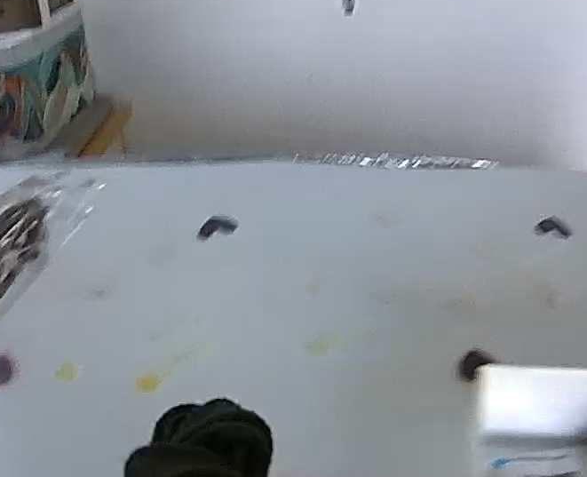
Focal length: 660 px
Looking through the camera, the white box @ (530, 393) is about 0.294 m away.
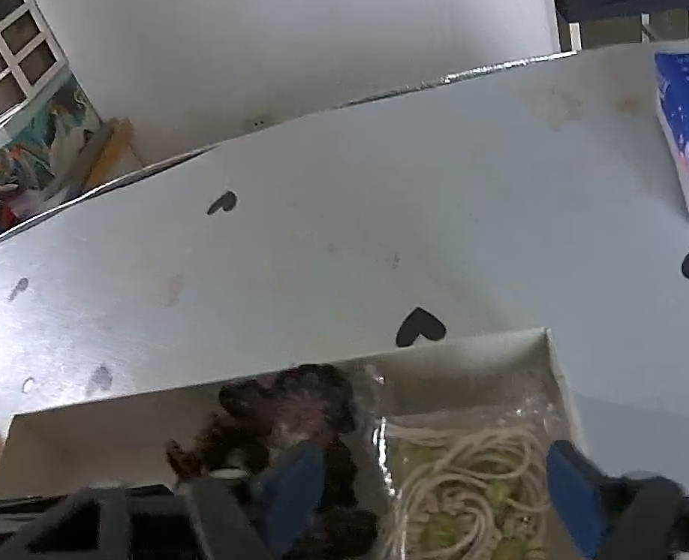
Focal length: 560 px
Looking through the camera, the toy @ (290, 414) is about 0.220 m away.
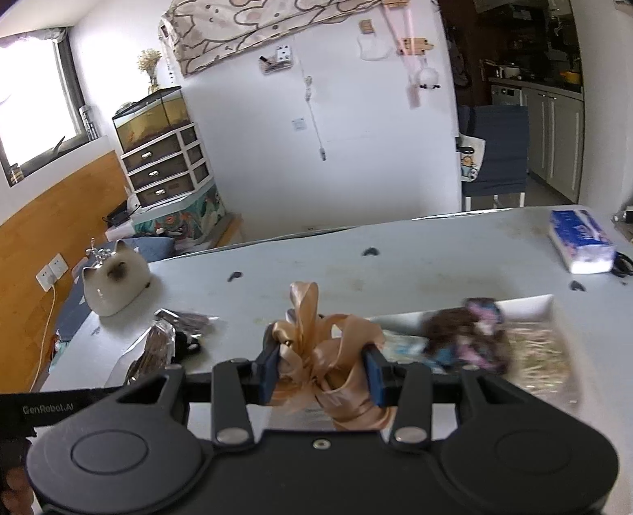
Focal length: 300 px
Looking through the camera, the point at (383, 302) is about 0.420 m away.
